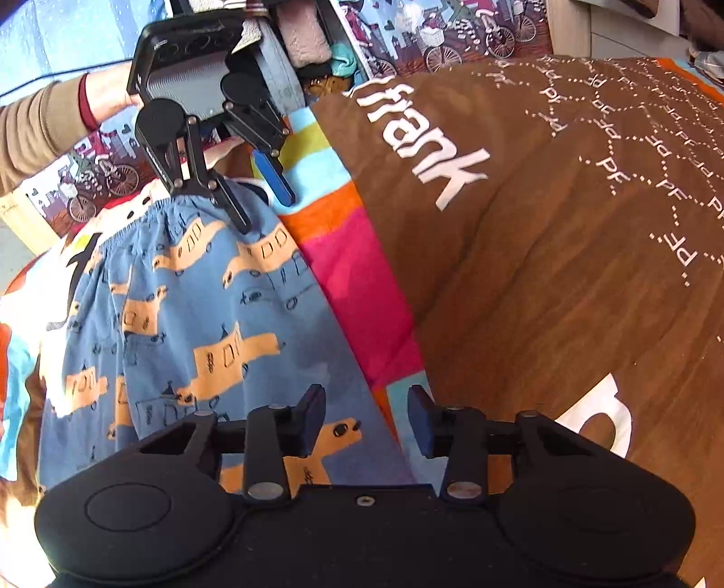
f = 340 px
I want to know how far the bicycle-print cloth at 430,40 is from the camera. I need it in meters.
approx. 0.629 meters

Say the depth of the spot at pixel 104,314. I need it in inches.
approx. 10.7 inches

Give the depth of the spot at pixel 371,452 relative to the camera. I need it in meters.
approx. 0.167 meters

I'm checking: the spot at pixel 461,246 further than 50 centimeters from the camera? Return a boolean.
false

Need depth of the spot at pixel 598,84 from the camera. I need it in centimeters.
approx. 30.9 centimeters

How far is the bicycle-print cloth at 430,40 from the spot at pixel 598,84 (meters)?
approx. 0.506 meters

